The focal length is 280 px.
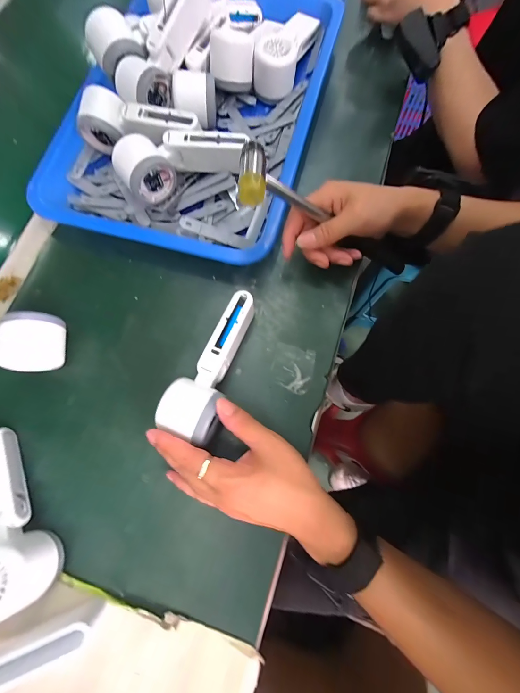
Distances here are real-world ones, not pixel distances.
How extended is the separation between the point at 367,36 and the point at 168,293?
51.4 centimetres

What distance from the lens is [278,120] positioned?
0.390 metres

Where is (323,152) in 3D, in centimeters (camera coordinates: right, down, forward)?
(9.2, -28.1, 40.4)

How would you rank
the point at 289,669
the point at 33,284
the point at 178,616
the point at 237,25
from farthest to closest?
the point at 289,669
the point at 237,25
the point at 33,284
the point at 178,616

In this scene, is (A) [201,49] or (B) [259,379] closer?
(B) [259,379]

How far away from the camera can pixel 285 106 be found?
0.398 metres

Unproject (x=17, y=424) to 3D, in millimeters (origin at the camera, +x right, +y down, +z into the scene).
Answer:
(-274, 89, 315)

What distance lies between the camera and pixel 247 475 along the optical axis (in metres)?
0.234

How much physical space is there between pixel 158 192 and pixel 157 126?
0.077 m

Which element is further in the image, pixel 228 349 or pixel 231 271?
pixel 231 271

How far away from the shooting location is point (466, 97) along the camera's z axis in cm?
36.2

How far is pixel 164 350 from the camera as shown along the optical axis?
0.343 meters

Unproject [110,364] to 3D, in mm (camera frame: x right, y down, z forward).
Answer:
(-180, 22, 335)

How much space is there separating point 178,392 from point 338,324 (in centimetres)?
19.5

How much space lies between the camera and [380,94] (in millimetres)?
422

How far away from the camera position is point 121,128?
362mm

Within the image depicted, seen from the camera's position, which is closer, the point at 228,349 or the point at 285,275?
the point at 228,349

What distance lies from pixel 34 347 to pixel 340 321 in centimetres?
34.5

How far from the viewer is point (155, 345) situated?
0.344 m

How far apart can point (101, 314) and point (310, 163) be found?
35.1 cm

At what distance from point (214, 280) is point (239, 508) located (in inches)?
10.00

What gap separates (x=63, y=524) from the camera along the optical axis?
0.291 metres

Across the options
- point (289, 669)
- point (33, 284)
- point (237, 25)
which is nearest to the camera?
point (33, 284)
